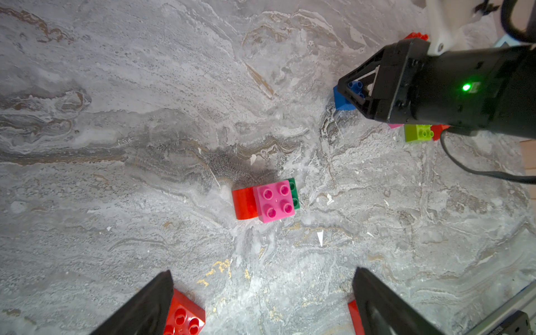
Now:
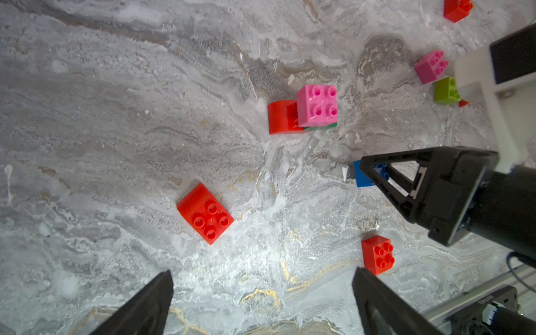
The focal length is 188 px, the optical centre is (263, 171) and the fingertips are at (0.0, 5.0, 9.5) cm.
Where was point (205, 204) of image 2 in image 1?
[174, 314]
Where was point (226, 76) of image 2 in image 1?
[186, 173]
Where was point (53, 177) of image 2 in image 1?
[18, 316]
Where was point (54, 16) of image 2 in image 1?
[11, 160]
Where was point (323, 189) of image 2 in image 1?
[299, 260]
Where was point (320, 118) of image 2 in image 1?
[277, 216]
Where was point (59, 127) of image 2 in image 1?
[21, 266]
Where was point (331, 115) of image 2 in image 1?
[286, 211]
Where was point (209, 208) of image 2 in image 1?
[178, 318]
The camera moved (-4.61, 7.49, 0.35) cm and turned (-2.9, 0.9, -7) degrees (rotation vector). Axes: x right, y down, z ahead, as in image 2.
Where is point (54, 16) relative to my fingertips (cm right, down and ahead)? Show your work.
Match in image 1: (11, 160)
Lens distortion: small, but non-square pixels can throw off triangulation
Estimated depth ≈ 15.3 cm
Right of the camera ≈ -17.0 cm
Down from the camera ≈ -11.9 cm
Offset = (right, down, depth) - fingertips = (-17.0, -11.9, 15.3) - (0.0, 5.0, 9.5) = (-17.0, -16.9, 5.8) cm
Would closing now pinch that exact spot? no
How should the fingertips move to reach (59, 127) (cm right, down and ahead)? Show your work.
Match in image 1: (21, 266)
Lens distortion: small, but non-square pixels can throw off triangulation
Estimated depth ≈ 15.4 cm
Right of the camera ≈ -16.7 cm
Down from the camera ≈ -3.4 cm
Offset = (right, down, depth) - fingertips = (-16.7, -3.4, 15.4) - (0.0, 5.0, 9.5) = (-16.7, -8.4, 5.9) cm
Would closing now pinch that exact spot? no
